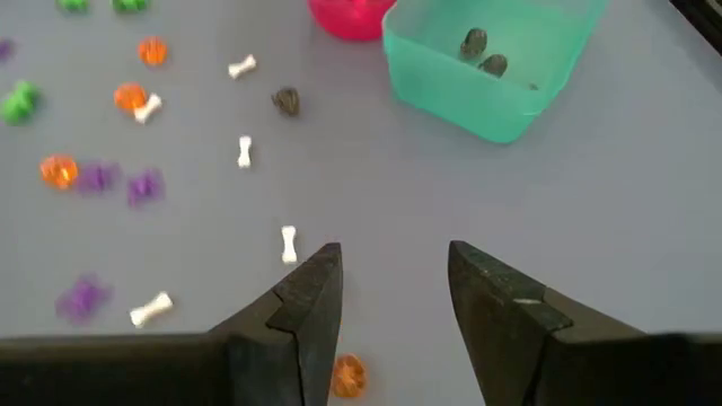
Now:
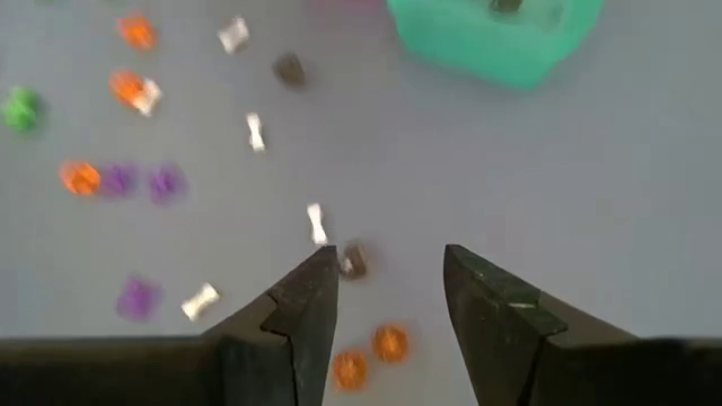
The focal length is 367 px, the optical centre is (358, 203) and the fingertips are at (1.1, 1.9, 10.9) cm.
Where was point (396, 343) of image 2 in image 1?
[354, 377]
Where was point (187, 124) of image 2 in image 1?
[180, 136]
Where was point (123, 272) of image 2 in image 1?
[75, 271]
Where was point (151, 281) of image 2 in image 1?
[103, 282]
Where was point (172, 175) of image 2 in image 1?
[153, 180]
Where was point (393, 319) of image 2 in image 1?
[353, 352]
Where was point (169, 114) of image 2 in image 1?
[164, 125]
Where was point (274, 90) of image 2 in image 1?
[269, 117]
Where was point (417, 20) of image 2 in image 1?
[411, 71]
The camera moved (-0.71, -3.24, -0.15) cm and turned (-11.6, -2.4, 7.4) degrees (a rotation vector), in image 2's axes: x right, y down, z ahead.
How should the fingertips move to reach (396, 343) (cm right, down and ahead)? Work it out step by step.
Match in image 1: (354, 377)
Lens distortion: small
With the camera's turn undone = (354, 377) rotated by (11.6, 2.4, -7.4) degrees = (385, 291)
Disparity in y = 291 - 343 = -52 px
Pixels from centre = 291 - 203 = 88 px
Depth = (focal length * move down - pixels from centre * move ahead) / disparity = (367 * (-3.24) - 88 * (-0.15)) / (-52) = (-1189.08 - (-13.2)) / (-52) = -1175.88 / (-52) = 22.6 cm
Right of the camera = (x - centre x) * depth / focal length = (396 - 358) * 22.6 / 367 = 2.3 cm
Down from the camera = (y - centre y) * depth / focal length = (343 - 203) * 22.6 / 367 = 8.6 cm
Offset = (right, down, depth) - fingertips = (2.3, 8.6, 22.6) - (1.1, 1.9, 10.9) = (1.2, 6.7, 11.7) cm
Between the fingers? no
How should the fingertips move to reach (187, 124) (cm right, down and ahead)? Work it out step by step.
Match in image 1: (180, 136)
Lens distortion: small
With the camera's turn undone = (180, 136) rotated by (11.6, 2.4, -7.4) degrees = (178, 82)
Disparity in y = 82 - 124 = -42 px
Pixels from centre = 82 - 203 = -121 px
Depth = (focal length * move down - pixels from centre * move ahead) / disparity = (367 * (-3.24) - (-121) * (-0.15)) / (-42) = (-1189.08 - 18.15) / (-42) = -1207.23 / (-42) = 28.7 cm
Right of the camera = (x - centre x) * depth / focal length = (187 - 358) * 28.7 / 367 = -13.4 cm
Down from the camera = (y - centre y) * depth / focal length = (124 - 203) * 28.7 / 367 = -6.2 cm
Offset = (right, down, depth) - fingertips = (-13.4, -6.2, 28.7) - (1.1, 1.9, 10.9) = (-14.5, -8.1, 17.8) cm
Between the fingers? no
